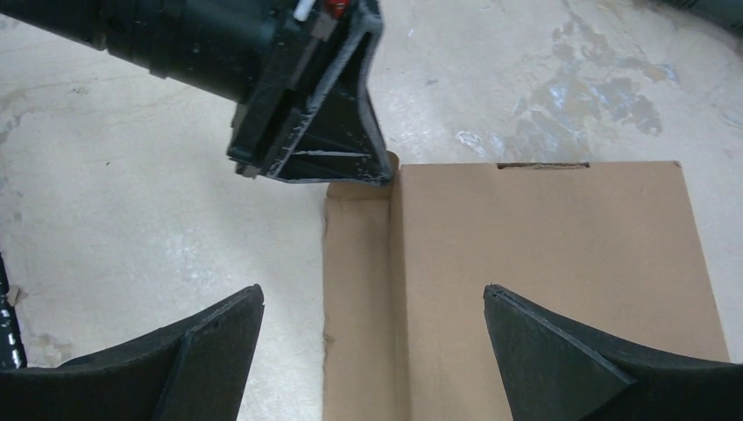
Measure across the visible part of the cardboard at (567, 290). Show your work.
Real size ≈ 24.2 cm
Edge pixels: (325, 293), (710, 289)
Size in the image = sqrt((710 - 325)^2 + (293 - 289)^2) = 385 px
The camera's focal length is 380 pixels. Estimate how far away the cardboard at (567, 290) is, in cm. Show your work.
Distance from the camera = focal length * real size / size in the image = 380 * 24.2 / 385 = 23.9 cm
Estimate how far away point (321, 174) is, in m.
0.223
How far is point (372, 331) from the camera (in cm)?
27.6
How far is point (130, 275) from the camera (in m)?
0.287
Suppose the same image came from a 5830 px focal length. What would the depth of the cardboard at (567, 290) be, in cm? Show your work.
Distance from the camera = focal length * real size / size in the image = 5830 * 24.2 / 385 = 366.5 cm
